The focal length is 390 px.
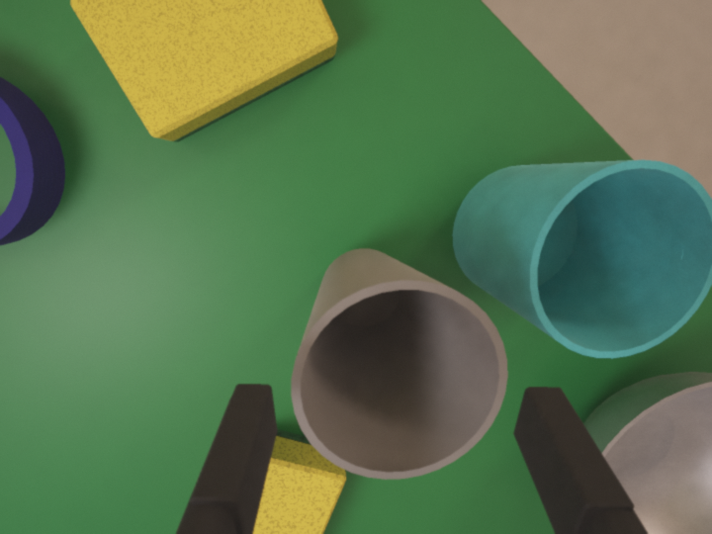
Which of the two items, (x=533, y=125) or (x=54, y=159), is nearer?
(x=54, y=159)

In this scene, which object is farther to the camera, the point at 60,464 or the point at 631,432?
the point at 631,432

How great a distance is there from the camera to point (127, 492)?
254 millimetres

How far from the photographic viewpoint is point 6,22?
0.617ft

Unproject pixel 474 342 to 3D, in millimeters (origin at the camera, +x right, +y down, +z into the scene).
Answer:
(45, 29, 147)

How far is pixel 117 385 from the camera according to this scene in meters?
0.24

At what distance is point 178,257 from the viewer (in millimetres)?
222

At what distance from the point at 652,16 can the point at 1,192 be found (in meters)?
1.46

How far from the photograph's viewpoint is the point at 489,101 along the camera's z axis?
21.9 centimetres

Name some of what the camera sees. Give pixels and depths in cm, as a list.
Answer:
- cup (395,370): 19.2 cm
- mug (593,251): 22.2 cm
- bowl (662,449): 28.4 cm
- sponge (205,53): 17.3 cm

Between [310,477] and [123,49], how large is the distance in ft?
0.79

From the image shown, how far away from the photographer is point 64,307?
8.74 inches

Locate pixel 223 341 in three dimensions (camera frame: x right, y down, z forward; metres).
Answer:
(-0.080, 0.045, 0.236)

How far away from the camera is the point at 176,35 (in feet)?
0.56

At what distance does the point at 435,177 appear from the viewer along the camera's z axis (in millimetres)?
226

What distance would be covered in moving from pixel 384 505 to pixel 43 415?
0.23m

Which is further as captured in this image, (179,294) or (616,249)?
(179,294)

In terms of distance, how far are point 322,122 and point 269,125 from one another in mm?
29
